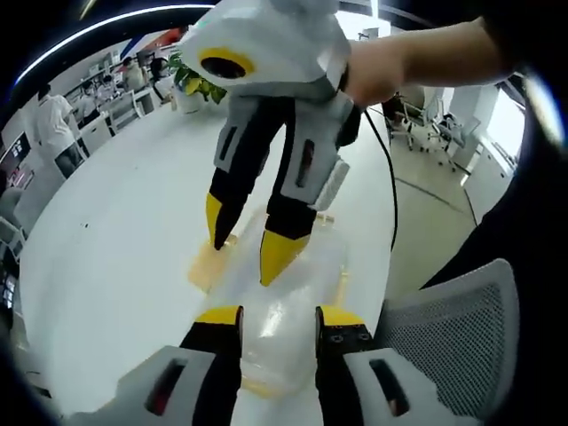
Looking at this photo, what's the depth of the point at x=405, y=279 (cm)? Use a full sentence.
In this image, the depth of the point at x=405, y=279 is roughly 100.2 cm.
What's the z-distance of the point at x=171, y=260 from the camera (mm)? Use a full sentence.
The point at x=171, y=260 is at a depth of 239 mm.
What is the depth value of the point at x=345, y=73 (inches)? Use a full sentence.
The point at x=345, y=73 appears at a camera distance of 3.2 in.
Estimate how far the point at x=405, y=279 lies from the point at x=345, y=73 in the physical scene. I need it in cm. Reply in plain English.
Straight-line distance, the point at x=345, y=73 to the point at x=405, y=279: 130.2 cm.
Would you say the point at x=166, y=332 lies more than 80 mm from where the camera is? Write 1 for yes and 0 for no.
1
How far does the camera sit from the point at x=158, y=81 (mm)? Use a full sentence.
The estimated depth of the point at x=158, y=81 from the camera is 1129 mm.
